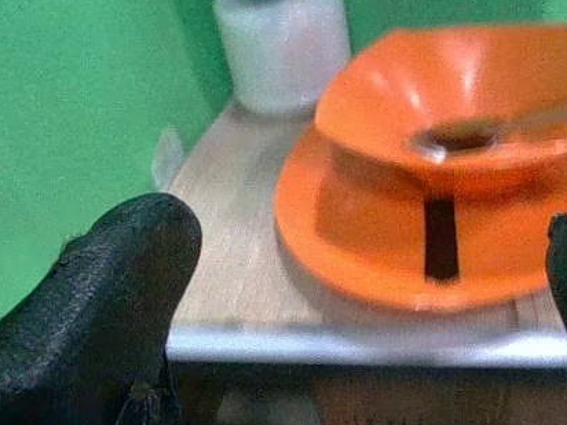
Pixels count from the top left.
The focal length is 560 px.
<question>What depth does the camera see the point at (180, 229) at? Report lengths in mm. Number only.</question>
<answer>97</answer>
<question>So how far away from us is the point at (280, 76) in this picture? Report lengths in mm. Number only.</question>
<answer>461</answer>
<question>Find the distance between the point at (380, 35) and the camera. Report lengths in mm. Number only.</question>
<answer>524</answer>
